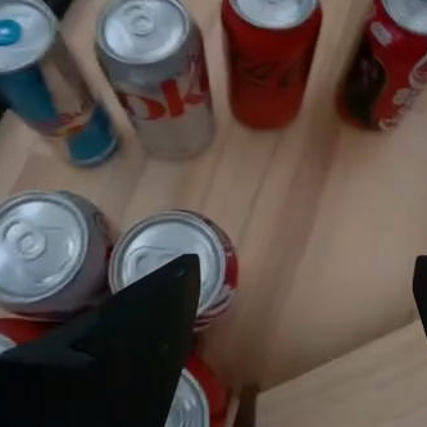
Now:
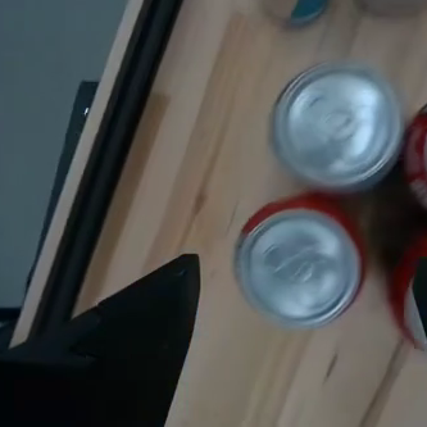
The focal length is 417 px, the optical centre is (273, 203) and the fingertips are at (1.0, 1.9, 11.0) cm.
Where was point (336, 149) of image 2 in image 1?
[26, 269]
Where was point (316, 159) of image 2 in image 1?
[5, 280]
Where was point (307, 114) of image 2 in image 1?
[2, 239]
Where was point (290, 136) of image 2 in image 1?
out of view
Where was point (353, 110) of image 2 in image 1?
[46, 232]
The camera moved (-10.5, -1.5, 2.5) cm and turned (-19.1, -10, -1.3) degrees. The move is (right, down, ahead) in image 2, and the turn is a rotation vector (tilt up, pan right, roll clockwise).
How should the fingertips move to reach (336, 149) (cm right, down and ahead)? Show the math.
In image 1: (26, 269)
Lens distortion: small
Without the rotation = (26, 269) rotated by (19.1, 10, 1.3) degrees = (116, 124)
Parallax in x = 116 − 336 = -220 px
Pixels from centre = 116 − 273 = -157 px
Depth = (focal length × move right − pixels from centre × move ahead) ÷ parallax = (417 × (-10.5) − (-157) × 2.5) ÷ (-220) = (-4378.5 − (-392.5)) ÷ (-220) = -3986 ÷ (-220) = 18.1 cm
Right of the camera = (x − centre x) × depth ÷ focal length = (336 − 273) × 18.1 ÷ 417 = 2.7 cm
Down from the camera = (y − centre y) × depth ÷ focal length = (149 − 203) × 18.1 ÷ 417 = -2.3 cm
From the fingertips = (right, down, depth) − fingertips = (2.7, -2.3, 18.1) − (1.0, 1.9, 11.0) = (1.7, -4.2, 7.1) cm
Would closing now pinch that exact spot? no
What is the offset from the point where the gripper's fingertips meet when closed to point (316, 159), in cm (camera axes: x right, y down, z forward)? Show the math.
In image 1: (5, 280)
Lens distortion: small
Without the rotation = (5, 280) rotated by (19.1, 10, 1.3) degrees = (99, 134)
Parallax in x = 99 − 316 = -217 px
Pixels from centre = 99 − 273 = -174 px
Depth = (focal length × move right − pixels from centre × move ahead) ÷ parallax = (417 × (-10.5) − (-174) × 2.5) ÷ (-217) = (-4378.5 − (-435)) ÷ (-217) = -3943.5 ÷ (-217) = 18.2 cm
Right of the camera = (x − centre x) × depth ÷ focal length = (316 − 273) × 18.2 ÷ 417 = 1.9 cm
Down from the camera = (y − centre y) × depth ÷ focal length = (159 − 203) × 18.2 ÷ 417 = -1.9 cm
From the fingertips = (right, down, depth) − fingertips = (1.9, -1.9, 18.2) − (1.0, 1.9, 11.0) = (0.9, -3.8, 7.2) cm
Would closing now pinch that exact spot? no
